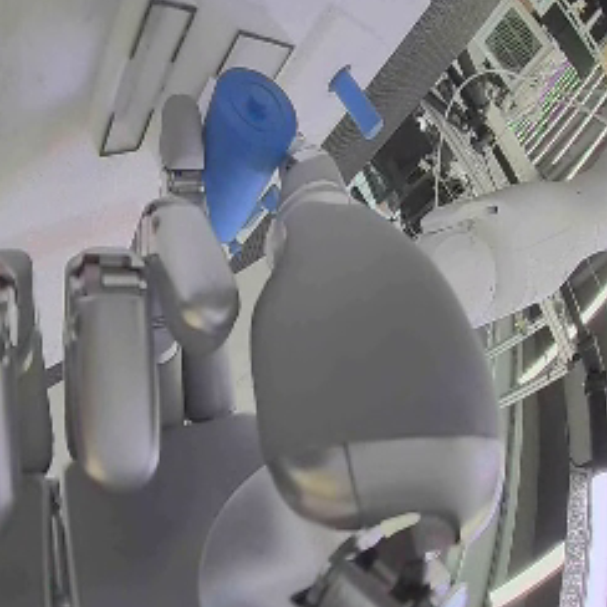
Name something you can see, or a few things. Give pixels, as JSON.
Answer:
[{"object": "cylinder", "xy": [242, 140]}]

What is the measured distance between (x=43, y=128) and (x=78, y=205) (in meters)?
0.050

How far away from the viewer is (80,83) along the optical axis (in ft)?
0.276

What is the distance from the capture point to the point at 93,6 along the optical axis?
0.219 ft

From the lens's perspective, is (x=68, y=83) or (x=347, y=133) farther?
(x=347, y=133)

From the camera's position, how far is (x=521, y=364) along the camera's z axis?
268.8 cm

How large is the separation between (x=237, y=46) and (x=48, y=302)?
6.92 inches

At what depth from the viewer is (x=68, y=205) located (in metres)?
0.126

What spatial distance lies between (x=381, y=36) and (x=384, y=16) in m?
0.021

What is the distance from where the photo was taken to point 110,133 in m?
0.098

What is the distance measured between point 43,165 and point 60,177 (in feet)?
0.040

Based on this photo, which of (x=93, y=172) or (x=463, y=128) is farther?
(x=463, y=128)

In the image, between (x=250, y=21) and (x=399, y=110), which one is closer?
(x=250, y=21)

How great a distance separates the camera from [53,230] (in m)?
0.130

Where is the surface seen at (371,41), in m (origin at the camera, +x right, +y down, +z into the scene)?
(0.058, -0.152, 0.220)

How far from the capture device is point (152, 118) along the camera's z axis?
4.34 inches

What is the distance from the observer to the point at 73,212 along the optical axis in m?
0.132

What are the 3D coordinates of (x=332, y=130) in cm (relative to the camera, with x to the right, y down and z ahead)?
(3.2, -13.7, 32.2)
